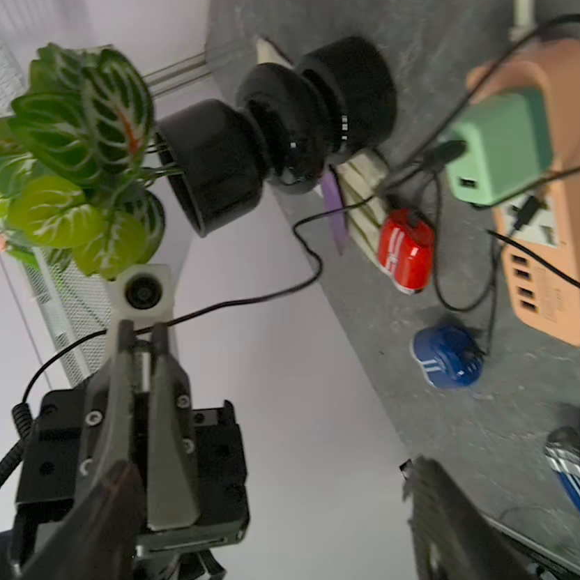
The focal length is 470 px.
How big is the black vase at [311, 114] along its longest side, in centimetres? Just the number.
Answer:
17.7
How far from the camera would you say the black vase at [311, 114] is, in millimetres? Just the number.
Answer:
344
